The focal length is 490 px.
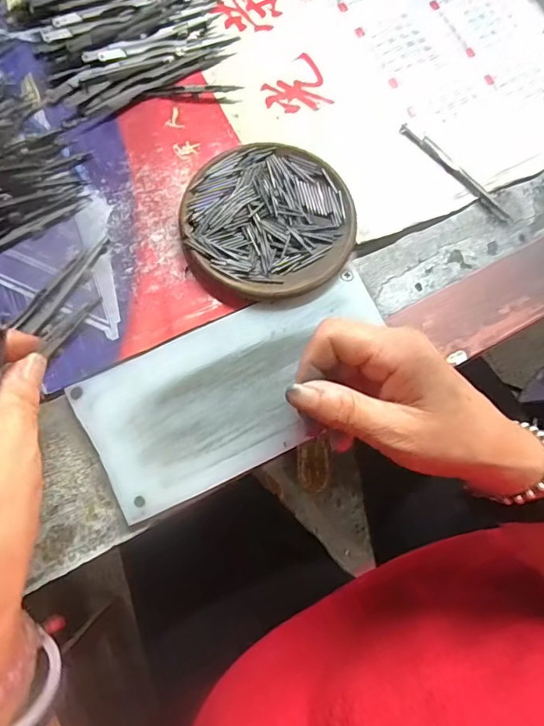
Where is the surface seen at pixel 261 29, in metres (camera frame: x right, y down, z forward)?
(-0.008, -0.262, 0.378)

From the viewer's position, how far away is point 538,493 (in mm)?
253

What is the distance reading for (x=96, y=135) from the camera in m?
0.348

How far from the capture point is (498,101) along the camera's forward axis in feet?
1.224

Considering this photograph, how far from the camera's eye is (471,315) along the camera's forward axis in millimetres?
327

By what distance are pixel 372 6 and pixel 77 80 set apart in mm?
241

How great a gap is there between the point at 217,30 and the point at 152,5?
0.050 meters

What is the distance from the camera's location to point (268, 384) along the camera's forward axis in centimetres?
30.3

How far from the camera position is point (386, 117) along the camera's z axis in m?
0.362

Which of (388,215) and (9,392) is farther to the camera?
(388,215)

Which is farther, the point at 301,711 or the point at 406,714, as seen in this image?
the point at 301,711

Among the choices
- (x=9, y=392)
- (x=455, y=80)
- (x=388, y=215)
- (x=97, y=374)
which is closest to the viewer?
(x=9, y=392)

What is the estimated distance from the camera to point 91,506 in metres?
0.292

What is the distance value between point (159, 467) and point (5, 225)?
0.624 feet

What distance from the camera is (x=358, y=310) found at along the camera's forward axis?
0.316 meters

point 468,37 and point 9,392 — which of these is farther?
point 468,37

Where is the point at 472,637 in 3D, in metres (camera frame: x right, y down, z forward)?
(0.142, 0.194, 0.344)

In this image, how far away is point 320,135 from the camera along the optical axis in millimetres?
356

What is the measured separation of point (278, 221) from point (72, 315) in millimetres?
148

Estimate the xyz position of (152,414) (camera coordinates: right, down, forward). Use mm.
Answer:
(-73, 31, 296)

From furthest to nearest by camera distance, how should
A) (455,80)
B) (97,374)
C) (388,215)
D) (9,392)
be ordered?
1. (455,80)
2. (388,215)
3. (97,374)
4. (9,392)

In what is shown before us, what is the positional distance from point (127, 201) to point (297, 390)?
19.4 cm
